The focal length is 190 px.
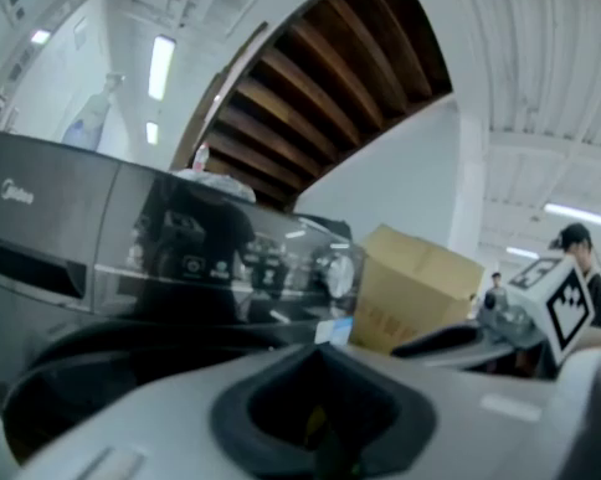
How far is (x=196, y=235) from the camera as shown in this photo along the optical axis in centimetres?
16.0

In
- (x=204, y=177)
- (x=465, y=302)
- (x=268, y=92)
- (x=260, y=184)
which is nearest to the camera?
(x=465, y=302)

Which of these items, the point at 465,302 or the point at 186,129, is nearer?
the point at 465,302

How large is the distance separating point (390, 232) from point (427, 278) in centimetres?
32.8

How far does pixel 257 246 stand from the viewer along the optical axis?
0.198 metres

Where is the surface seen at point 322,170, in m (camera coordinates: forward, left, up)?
(2.006, -0.234, 0.776)

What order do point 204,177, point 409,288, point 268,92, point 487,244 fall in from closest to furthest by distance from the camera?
point 409,288 < point 204,177 < point 268,92 < point 487,244

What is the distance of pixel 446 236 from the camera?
3.774 feet

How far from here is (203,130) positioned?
1.325 meters

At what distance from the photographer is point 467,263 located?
2.018 feet

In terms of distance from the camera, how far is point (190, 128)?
1.468 metres

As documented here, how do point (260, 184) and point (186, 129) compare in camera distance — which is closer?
point (186, 129)

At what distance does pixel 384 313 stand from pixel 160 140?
13.234ft

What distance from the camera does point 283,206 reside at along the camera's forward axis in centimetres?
243.6

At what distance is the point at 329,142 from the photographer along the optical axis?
5.669 ft

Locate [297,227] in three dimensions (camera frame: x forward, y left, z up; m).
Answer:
(0.229, 0.004, 0.015)

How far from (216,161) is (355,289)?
73.63 inches

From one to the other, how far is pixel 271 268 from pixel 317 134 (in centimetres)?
173.9

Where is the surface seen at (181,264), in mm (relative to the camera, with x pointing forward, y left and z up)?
(154, 107, -21)

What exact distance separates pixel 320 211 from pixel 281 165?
65.9 cm

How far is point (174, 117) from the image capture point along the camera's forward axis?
94.38 inches

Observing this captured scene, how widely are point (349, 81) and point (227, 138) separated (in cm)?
110.6

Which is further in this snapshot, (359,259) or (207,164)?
(207,164)
